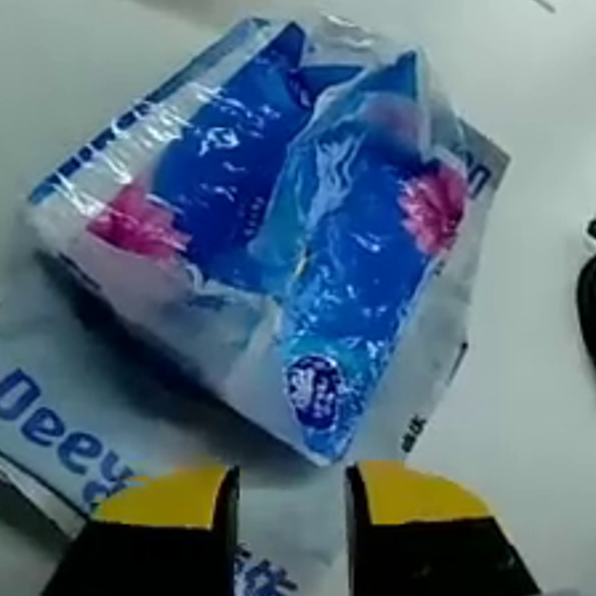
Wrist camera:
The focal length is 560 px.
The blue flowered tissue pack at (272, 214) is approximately 13.4 cm in width.
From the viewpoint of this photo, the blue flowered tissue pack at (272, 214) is 13.9 cm away.
